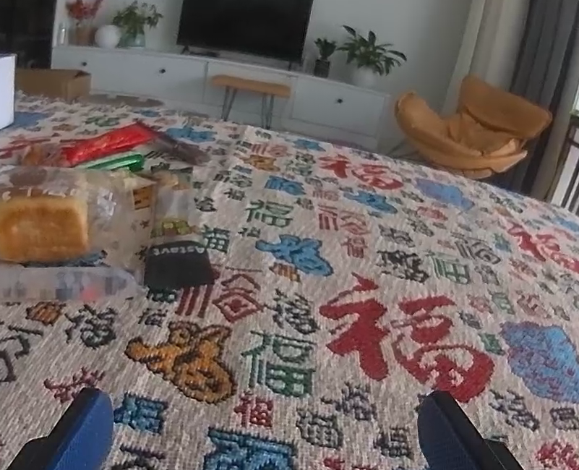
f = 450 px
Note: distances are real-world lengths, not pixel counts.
(1) What's the straight distance from point column 410, row 103 over to point column 544, row 27?
Solution: 1.17 m
(2) I'd like the distance from the camera to point column 301, row 50.
Solution: 2.85 m
(3) Point column 410, row 103 — depth?
Solution: 2.16 m
(4) Find the distance between point column 261, row 116 and the camera.
Solution: 2.85 m
(5) Can you tell how far point column 321, row 455 is from the camera?
Solution: 0.18 m
(6) Give me the range from the camera to point column 544, row 27.
Solution: 2.24 m
